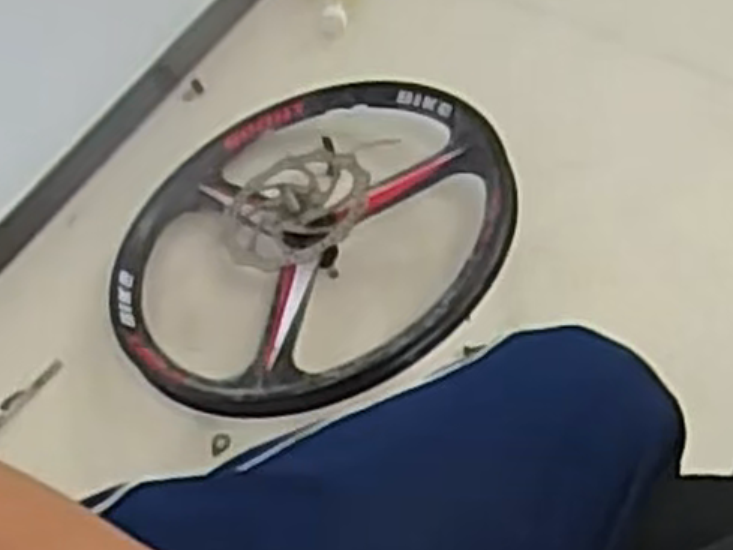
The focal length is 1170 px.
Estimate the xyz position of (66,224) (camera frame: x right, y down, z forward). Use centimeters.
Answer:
(-33.1, -5.6, 133.1)

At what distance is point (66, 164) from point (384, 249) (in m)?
0.340

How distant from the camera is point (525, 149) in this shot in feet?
4.324

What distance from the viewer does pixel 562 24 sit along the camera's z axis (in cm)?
138.8

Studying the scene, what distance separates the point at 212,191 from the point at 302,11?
321mm

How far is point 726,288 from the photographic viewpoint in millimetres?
1153

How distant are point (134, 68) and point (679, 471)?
90.8 cm

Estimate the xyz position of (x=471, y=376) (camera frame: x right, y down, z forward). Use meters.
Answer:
(0.051, 0.050, 0.571)

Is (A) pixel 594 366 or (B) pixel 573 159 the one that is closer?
(A) pixel 594 366

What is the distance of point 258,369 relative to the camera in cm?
105.5

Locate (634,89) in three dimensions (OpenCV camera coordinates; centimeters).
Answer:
(31.2, -21.7, 134.0)

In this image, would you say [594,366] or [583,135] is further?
[583,135]

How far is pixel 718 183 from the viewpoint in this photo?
1248 mm

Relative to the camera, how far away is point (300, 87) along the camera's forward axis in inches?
51.99

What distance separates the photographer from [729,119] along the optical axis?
4.222ft

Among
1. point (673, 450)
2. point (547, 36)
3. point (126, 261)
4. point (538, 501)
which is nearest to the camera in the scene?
point (538, 501)

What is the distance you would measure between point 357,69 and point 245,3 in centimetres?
19.3

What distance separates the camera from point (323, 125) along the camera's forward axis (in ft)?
4.275

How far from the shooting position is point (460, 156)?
1.141m

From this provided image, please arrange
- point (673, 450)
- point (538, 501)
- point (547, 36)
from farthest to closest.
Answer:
point (547, 36) > point (673, 450) > point (538, 501)

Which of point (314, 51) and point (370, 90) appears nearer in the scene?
point (370, 90)

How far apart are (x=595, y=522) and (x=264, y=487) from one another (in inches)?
5.85

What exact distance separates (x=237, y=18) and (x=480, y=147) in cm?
45.5
